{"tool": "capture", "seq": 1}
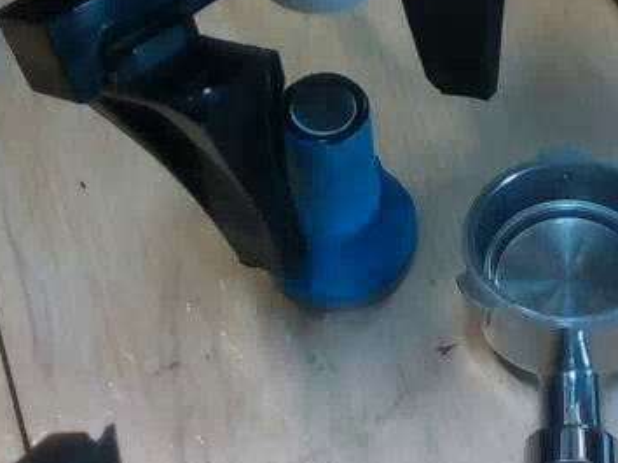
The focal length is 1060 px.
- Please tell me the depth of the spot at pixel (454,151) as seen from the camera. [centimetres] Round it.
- It's roughly 36cm from the lens.
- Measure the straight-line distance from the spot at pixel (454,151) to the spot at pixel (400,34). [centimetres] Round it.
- Estimated: 6cm.
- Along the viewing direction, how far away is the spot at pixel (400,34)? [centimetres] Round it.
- Somewhere near 39cm.
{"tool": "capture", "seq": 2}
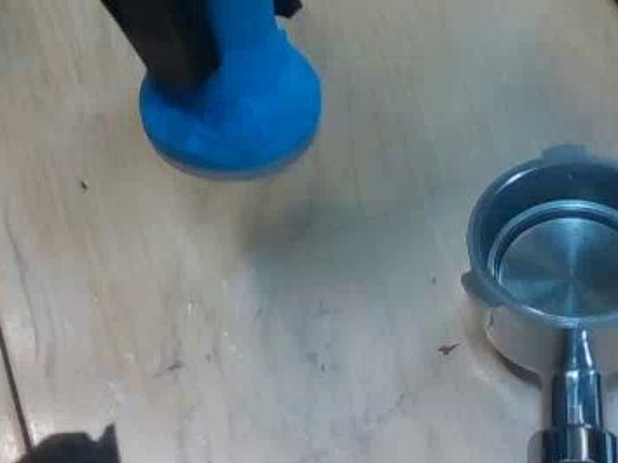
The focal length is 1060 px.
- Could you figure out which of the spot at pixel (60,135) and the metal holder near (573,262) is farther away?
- That's the spot at pixel (60,135).
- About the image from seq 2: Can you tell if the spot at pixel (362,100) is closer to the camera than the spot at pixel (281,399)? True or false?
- false
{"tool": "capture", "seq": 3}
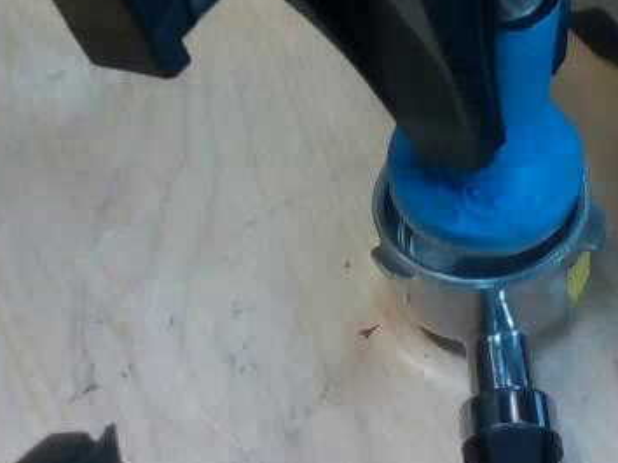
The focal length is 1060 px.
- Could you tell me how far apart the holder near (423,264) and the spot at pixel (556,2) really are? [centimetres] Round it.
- roughly 8cm
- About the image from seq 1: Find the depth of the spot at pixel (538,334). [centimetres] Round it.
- 28cm or so.
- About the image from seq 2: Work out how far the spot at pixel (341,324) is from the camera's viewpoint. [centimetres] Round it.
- The depth is 33cm.
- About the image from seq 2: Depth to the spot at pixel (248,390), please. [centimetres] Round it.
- I'd say 32cm.
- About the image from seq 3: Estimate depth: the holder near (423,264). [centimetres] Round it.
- Approximately 28cm.
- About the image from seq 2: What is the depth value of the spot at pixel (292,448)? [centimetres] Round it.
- 31cm from the camera.
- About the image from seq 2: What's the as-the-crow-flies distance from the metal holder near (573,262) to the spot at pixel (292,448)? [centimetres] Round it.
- About 10cm, straight-line.
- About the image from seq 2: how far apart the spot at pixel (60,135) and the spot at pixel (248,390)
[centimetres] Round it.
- Roughly 12cm in a straight line.
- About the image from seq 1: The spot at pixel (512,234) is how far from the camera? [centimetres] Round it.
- 31cm from the camera.
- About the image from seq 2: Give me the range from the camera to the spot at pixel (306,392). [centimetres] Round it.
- About 32cm from the camera.
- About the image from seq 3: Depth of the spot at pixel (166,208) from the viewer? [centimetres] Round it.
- About 34cm from the camera.
